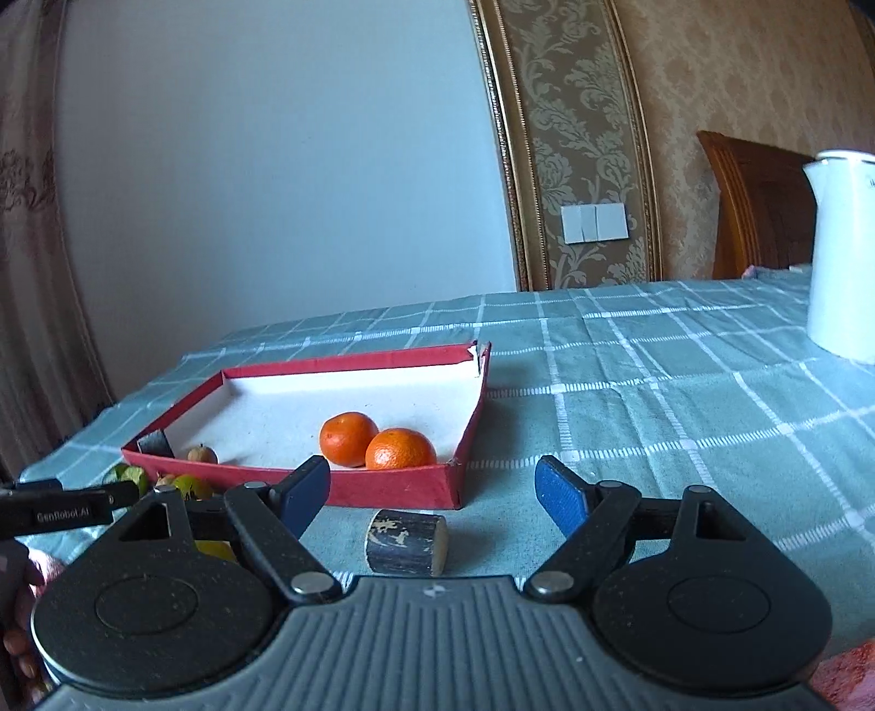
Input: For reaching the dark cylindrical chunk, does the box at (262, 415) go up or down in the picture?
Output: Down.
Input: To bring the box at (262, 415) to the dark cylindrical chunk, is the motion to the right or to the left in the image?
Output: Right.
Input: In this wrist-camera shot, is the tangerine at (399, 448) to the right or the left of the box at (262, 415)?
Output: Right.
